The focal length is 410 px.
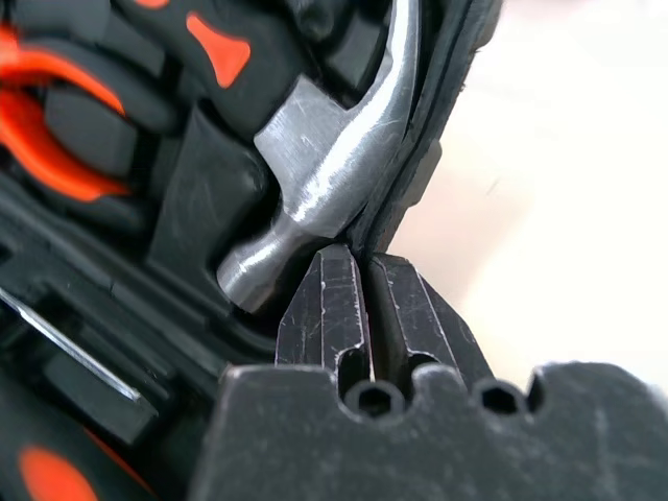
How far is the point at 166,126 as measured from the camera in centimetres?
11.8

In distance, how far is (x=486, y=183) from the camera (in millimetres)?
197

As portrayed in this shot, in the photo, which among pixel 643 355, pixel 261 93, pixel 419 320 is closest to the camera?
pixel 419 320

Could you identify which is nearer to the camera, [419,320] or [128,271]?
[419,320]

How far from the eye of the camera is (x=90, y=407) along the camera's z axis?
10.9 centimetres

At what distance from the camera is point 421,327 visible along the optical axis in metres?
0.06

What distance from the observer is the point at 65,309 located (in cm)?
11.0

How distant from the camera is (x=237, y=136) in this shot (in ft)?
0.30

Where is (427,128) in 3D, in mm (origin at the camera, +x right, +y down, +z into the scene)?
(19, -23, 81)

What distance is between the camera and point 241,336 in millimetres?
104

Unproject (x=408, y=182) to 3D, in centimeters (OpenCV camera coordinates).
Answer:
(1.6, -1.3, 8.5)

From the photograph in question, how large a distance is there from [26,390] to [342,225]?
110 millimetres

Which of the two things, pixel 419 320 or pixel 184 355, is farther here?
pixel 184 355

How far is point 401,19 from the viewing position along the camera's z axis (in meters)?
0.07

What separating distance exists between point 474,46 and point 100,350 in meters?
0.11

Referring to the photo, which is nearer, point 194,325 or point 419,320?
point 419,320

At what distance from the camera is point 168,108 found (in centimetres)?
11.8

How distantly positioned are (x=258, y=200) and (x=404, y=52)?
0.04 m

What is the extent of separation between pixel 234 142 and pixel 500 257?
0.13 meters

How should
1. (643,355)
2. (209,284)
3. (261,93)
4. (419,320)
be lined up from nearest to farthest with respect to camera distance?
(419,320), (261,93), (209,284), (643,355)

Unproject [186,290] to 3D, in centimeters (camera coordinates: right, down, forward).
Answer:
(-3.7, 1.1, 10.8)

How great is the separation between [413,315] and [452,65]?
4.6 centimetres
